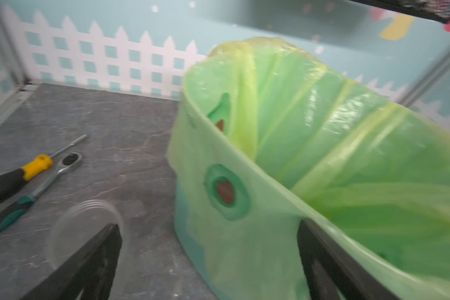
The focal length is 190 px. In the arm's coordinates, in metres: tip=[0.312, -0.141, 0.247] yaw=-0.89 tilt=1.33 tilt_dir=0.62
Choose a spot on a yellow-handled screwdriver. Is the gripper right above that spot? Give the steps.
Yellow-handled screwdriver: at (6, 184)
Going straight down, the gripper lands: below the image
Offset right in the image ≈ -0.265 m
Offset up in the image ≈ 0.129 m
Image right, in the arm's axes = (cos(yaw), sin(yaw)) = (cos(-0.89), sin(-0.89)) = (0.629, -0.777)
Image up, in the arm's axes = (-sin(yaw), cos(yaw)) = (0.777, 0.629)
Move = offset right · image right + offset up · image up = -0.265 · (0.629, -0.777) + 0.129 · (0.777, 0.629) = (-0.066, 0.287) m
Goal = tip + move = (0.312, -0.141) + (-0.066, 0.287) = (0.246, 0.146) m
Distance to move = √((-0.066)² + 0.287²) = 0.294 m
Lined up (within 0.02 m)? 0.294 ≥ 0.02, so no
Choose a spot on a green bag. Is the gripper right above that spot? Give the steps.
Green bag: at (290, 146)
Going straight down, the gripper lands: below the image
Offset right in the image ≈ 0.152 m
Offset up in the image ≈ 0.165 m
Image right, in the arm's axes = (cos(yaw), sin(yaw)) = (cos(-0.89), sin(-0.89)) = (0.629, -0.777)
Image up, in the arm's axes = (-sin(yaw), cos(yaw)) = (0.777, 0.629)
Move = offset right · image right + offset up · image up = 0.152 · (0.629, -0.777) + 0.165 · (0.777, 0.629) = (0.224, -0.014) m
Goal = tip + move = (0.312, -0.141) + (0.224, -0.014) = (0.536, -0.155) m
Distance to move = √(0.224² + (-0.014)²) = 0.224 m
Lined up (within 0.02 m)? 0.224 ≥ 0.02, so no
